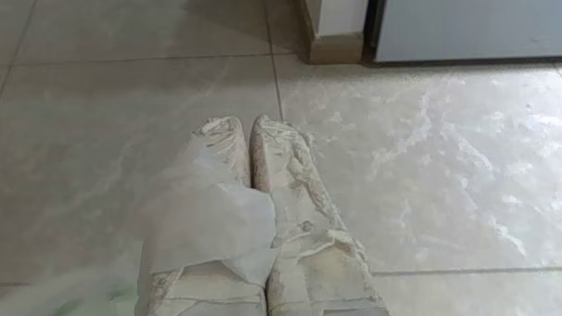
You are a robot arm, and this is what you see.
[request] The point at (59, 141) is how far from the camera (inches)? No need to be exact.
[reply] Approximately 45 in.
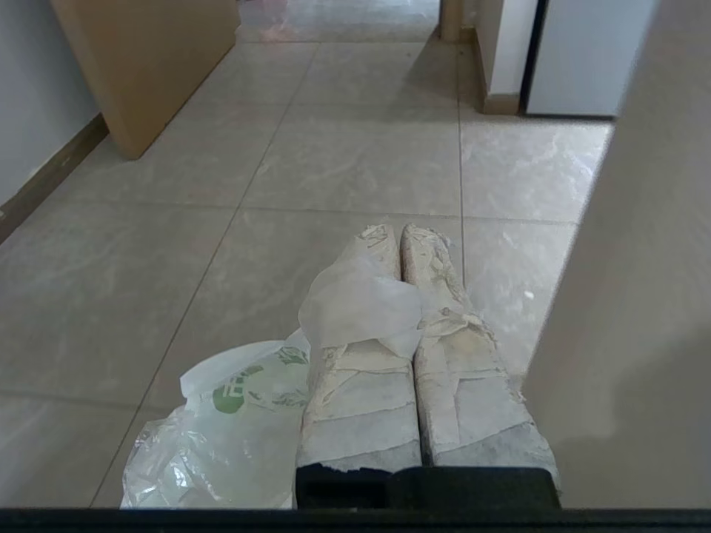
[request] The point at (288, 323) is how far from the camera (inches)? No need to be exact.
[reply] Approximately 40 in.
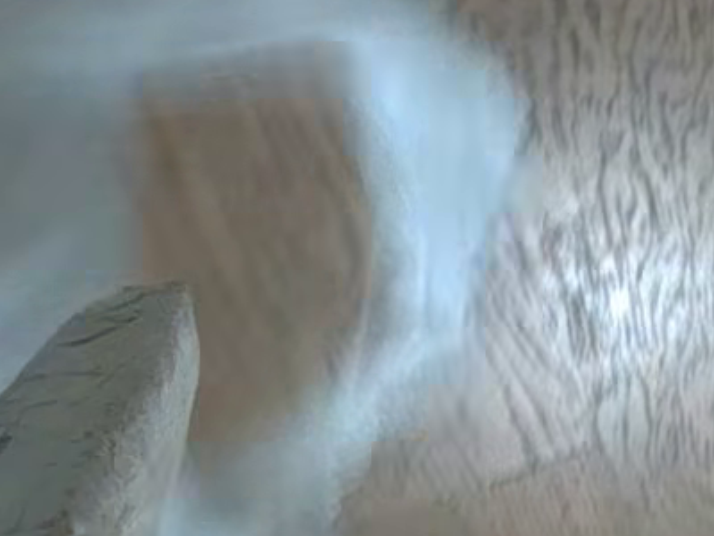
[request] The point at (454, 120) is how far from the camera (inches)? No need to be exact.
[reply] Approximately 19 in.
